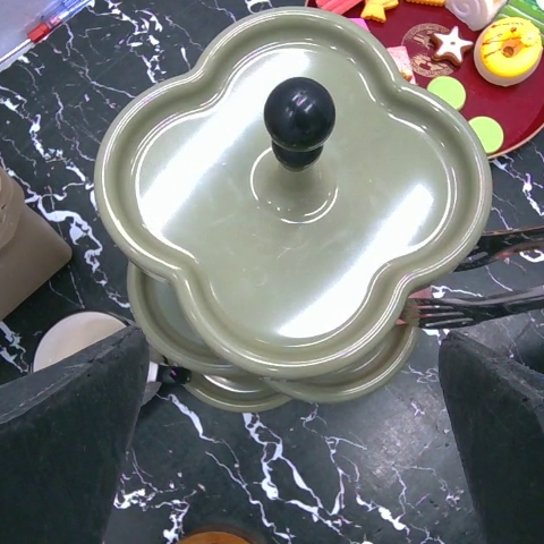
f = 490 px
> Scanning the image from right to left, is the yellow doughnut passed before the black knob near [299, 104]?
yes
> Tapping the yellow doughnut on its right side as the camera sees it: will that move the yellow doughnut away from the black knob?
no
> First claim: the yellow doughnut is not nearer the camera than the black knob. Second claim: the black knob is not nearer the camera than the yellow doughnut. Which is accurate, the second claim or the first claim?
the first claim
